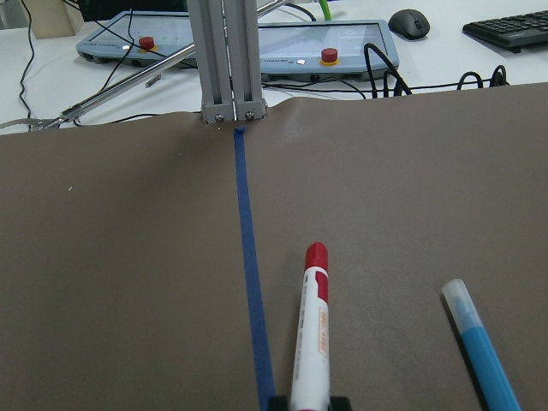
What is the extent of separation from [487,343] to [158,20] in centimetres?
91.9

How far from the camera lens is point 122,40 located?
2.694 ft

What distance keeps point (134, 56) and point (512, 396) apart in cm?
79.5

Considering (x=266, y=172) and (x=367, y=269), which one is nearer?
(x=367, y=269)

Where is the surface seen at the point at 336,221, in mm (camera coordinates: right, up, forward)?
(52, -14, 331)

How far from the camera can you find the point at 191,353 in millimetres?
251

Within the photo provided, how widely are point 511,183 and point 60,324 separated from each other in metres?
0.38

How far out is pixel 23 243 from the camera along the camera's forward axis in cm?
32.6

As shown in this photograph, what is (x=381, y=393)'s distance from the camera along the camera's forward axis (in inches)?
9.02

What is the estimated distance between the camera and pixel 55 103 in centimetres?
71.0

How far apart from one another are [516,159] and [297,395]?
1.107 ft

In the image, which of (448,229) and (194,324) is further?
(448,229)

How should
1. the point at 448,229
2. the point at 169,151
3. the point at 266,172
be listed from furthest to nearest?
the point at 169,151 > the point at 266,172 > the point at 448,229

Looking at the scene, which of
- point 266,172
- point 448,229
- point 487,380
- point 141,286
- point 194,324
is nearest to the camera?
point 487,380

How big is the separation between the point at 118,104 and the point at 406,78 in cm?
52.4

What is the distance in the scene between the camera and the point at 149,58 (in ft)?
2.50

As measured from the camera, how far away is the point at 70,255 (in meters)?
0.31

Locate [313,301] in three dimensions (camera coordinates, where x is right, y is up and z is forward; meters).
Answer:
(0.021, -0.052, 0.211)

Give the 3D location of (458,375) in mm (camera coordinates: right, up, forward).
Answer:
(110, -102, 235)

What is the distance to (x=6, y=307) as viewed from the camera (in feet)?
0.92

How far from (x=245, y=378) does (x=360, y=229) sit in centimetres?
14.7

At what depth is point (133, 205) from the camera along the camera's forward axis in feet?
1.16
